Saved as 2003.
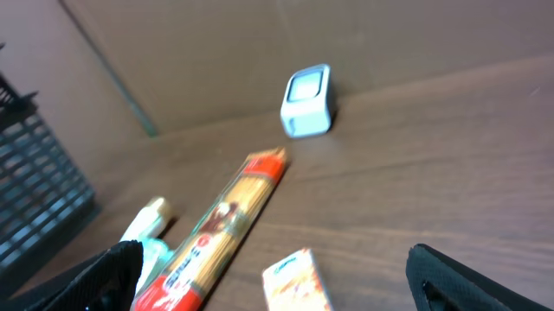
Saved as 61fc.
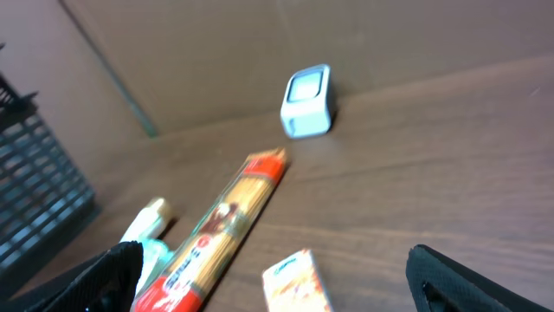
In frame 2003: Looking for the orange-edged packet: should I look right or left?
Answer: left
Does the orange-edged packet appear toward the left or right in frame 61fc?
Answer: left
